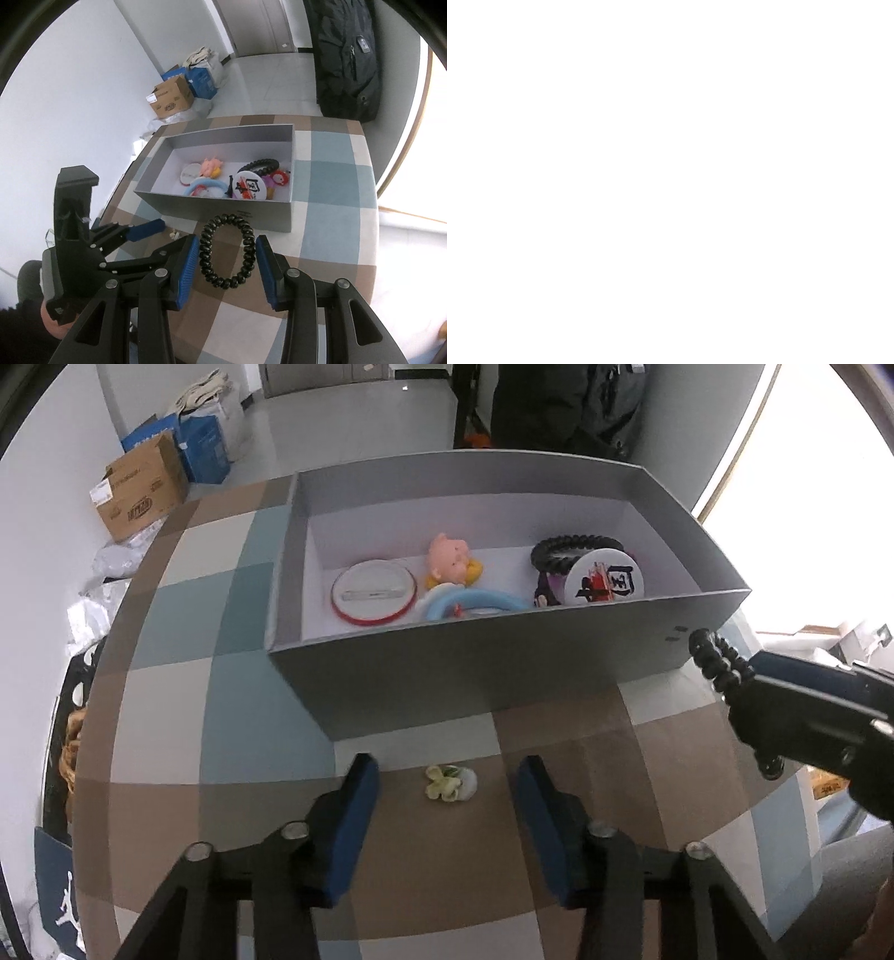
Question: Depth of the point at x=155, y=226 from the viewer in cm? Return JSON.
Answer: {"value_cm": 20.6}

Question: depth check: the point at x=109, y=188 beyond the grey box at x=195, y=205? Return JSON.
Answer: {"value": true}

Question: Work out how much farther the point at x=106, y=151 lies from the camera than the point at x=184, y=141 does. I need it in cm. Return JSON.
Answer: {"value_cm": 61.5}

